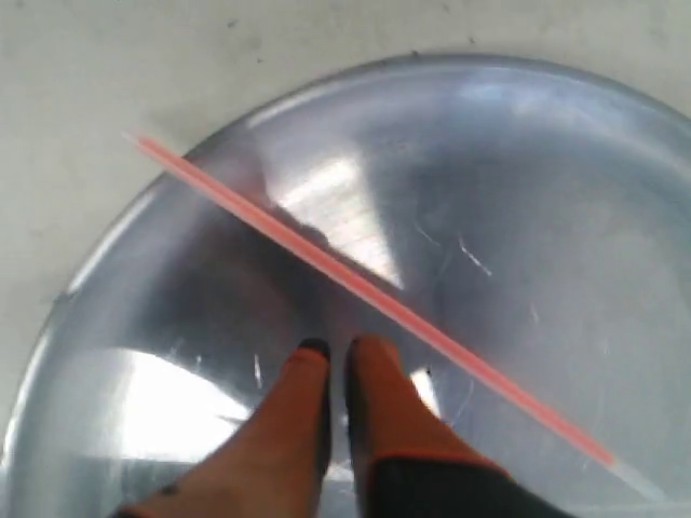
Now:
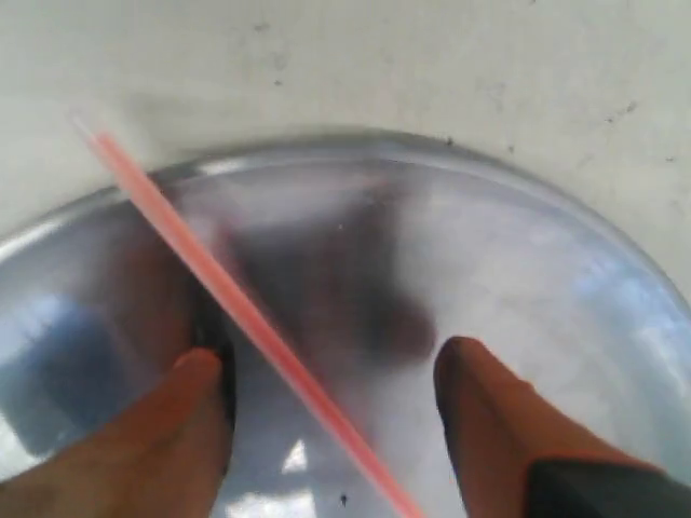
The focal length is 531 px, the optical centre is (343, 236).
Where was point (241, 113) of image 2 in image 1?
[239, 93]
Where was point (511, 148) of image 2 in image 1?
[471, 39]
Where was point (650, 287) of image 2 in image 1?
[637, 110]
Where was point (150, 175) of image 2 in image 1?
[186, 157]
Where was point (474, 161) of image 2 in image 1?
[429, 58]
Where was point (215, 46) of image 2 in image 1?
[204, 51]
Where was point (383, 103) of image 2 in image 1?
[347, 44]
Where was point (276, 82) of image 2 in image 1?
[258, 60]
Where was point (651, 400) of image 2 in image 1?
[687, 214]
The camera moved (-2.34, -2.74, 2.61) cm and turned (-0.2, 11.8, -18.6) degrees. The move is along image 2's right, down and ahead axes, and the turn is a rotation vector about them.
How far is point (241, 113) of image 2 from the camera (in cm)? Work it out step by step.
Same point in image 1: (239, 93)
Lens distortion: small
Corrected for the turn = (239, 93) rotated by (0.2, -11.8, 18.6) degrees = (177, 38)
Shift in y = 38 - 113 = -75 px
Pixels from centre = 38 - 236 = -198 px
Depth = (focal length · move down - pixels from centre · move ahead) / shift = (531 · (-2.74) - (-198) · 2.61) / (-75) = (-1454.94 - (-516.78)) / (-75) = -938.16 / (-75) = 12.5 cm
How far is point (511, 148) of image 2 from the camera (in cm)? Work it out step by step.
Same point in image 1: (471, 39)
Lens distortion: small
Corrected for the turn = (471, 39) rotated by (0.2, -11.8, 18.6) degrees = (415, 77)
Shift in x = 415 - 511 = -96 px
Pixels from centre = 415 - 343 = 72 px
Depth = (focal length · move right - pixels from centre · move ahead) / shift = (531 · (-2.34) - 72 · 2.61) / (-96) = (-1242.54 - 187.92) / (-96) = -1430.46 / (-96) = 14.9 cm
